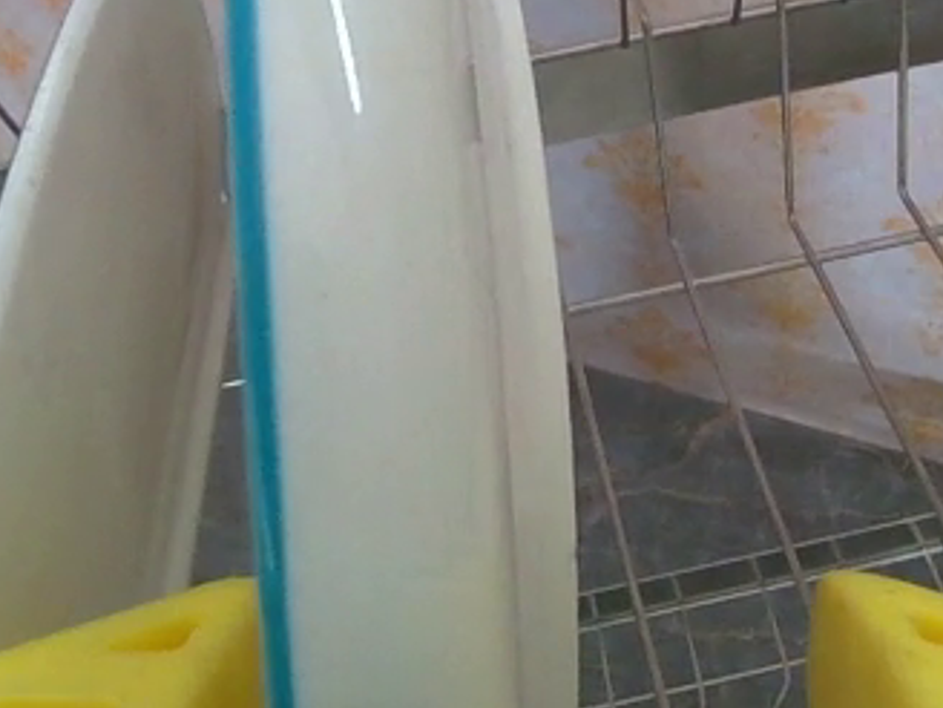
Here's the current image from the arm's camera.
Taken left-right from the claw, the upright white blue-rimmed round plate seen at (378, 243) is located 10 mm to the left.
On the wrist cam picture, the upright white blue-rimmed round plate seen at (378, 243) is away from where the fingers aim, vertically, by 41 mm up.
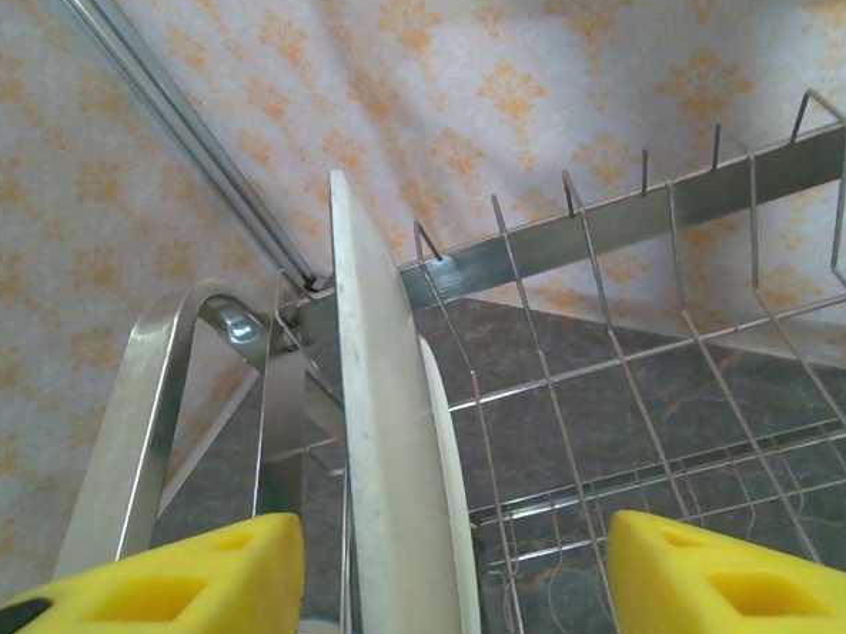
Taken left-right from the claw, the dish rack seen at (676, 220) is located 94 mm to the right.
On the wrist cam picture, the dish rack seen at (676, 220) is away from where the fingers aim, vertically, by 10 mm up.
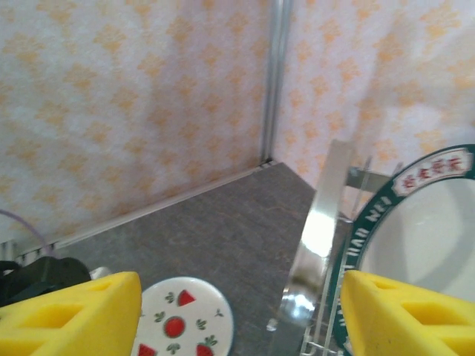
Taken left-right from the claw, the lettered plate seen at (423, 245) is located 136 mm to the right.
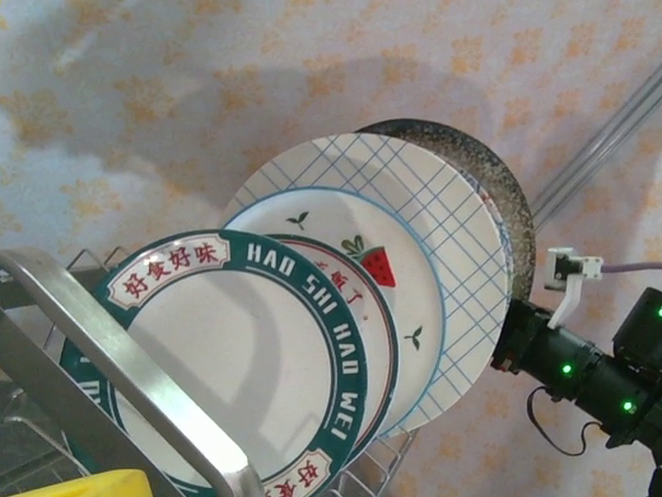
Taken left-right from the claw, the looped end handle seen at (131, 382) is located 116 mm to the left.
